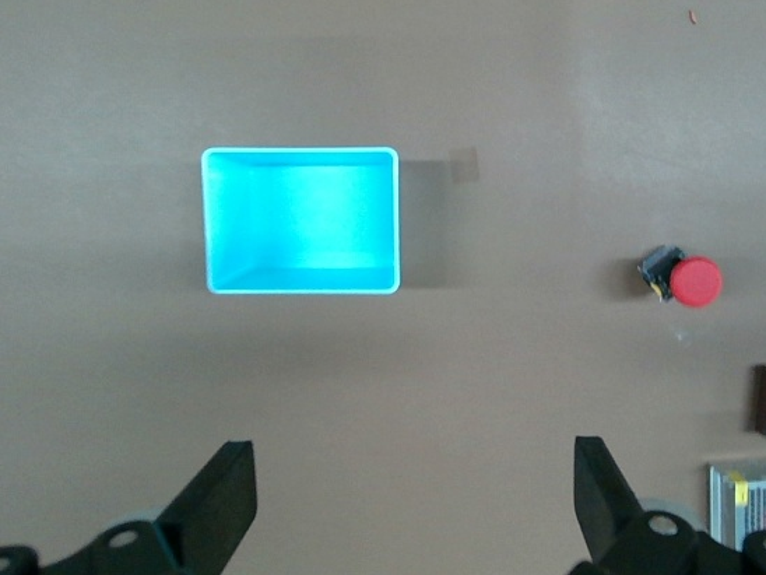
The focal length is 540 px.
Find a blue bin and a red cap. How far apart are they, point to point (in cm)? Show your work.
Blue bin: at (299, 218), depth ≈ 47.2 cm
Red cap: at (696, 281), depth ≈ 40.7 cm
Gap across the image ≈ 32.1 cm
Depth gap = 47.2 - 40.7 = 6.5 cm
Distance = sqrt(gap across the image^2 + depth gap^2) = sqrt(32.1^2 + 6.5^2) = 32.8 cm
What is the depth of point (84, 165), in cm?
46.5
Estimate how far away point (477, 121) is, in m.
0.465
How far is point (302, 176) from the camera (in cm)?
46.8
